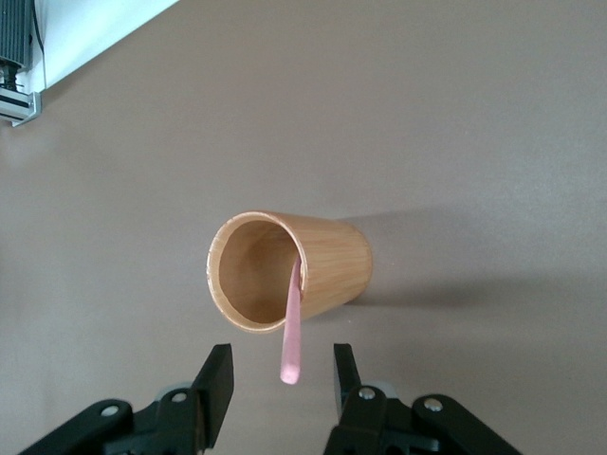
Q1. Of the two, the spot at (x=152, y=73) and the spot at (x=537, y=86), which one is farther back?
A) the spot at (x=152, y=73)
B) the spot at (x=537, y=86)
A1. A

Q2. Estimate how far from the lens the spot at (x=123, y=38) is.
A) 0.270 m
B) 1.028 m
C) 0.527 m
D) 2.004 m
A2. C

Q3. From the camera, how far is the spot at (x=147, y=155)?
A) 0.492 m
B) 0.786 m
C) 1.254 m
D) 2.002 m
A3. A

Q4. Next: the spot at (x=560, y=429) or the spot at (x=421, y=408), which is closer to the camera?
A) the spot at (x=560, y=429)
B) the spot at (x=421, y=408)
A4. B

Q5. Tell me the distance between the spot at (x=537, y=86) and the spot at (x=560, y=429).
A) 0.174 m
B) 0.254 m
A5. B

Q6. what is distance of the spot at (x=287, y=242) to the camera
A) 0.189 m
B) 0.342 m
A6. B

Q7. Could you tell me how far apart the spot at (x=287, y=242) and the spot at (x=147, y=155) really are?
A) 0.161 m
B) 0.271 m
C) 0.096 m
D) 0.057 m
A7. B

